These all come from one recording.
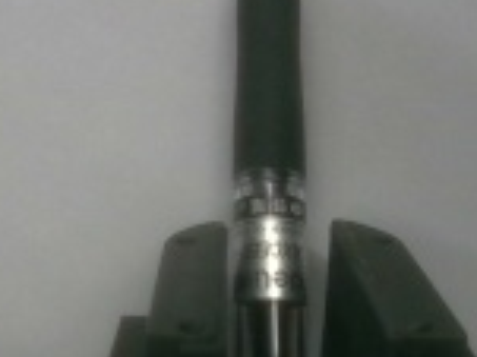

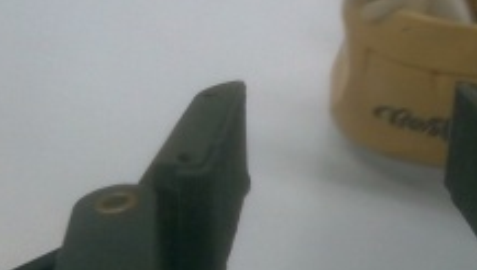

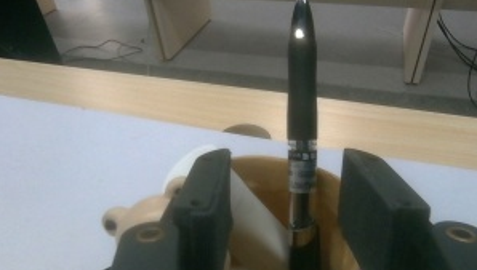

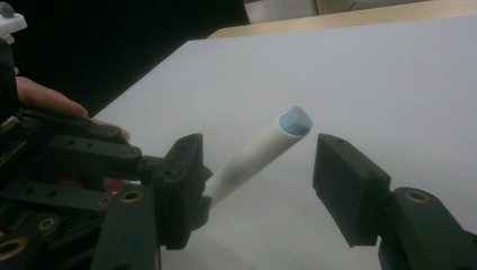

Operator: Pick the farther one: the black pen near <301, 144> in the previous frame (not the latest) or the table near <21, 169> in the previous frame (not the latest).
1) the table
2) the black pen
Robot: 1)
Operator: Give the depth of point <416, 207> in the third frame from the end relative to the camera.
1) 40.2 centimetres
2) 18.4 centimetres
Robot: 2)
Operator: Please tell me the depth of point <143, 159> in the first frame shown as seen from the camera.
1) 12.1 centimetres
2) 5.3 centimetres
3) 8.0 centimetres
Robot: 1)
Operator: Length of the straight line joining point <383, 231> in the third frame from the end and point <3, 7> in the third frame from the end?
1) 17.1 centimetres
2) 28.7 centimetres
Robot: 2)
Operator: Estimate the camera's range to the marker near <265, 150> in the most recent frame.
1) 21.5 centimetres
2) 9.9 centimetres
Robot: 2)
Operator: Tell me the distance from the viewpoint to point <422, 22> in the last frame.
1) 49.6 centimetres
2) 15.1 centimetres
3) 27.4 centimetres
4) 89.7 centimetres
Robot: 3)
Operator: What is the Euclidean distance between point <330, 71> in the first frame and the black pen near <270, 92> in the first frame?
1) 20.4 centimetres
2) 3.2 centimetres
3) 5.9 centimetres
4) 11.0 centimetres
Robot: 2)
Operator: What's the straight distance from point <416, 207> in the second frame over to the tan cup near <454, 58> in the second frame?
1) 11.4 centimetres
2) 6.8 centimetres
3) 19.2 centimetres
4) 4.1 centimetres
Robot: 2)
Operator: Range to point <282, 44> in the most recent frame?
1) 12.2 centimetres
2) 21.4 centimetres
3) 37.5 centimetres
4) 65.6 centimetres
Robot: 3)
